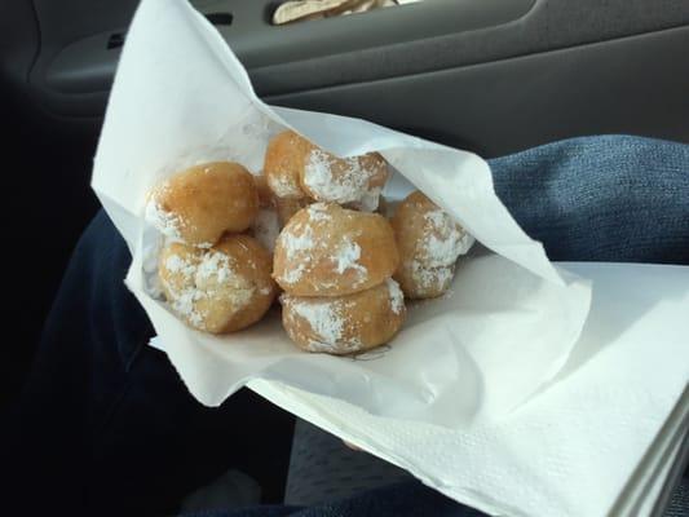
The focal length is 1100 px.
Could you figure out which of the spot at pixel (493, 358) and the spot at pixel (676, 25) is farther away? The spot at pixel (676, 25)
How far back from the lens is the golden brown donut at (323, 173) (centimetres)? Roughly 42 centimeters
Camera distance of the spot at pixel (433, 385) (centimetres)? Roughly 41 centimeters
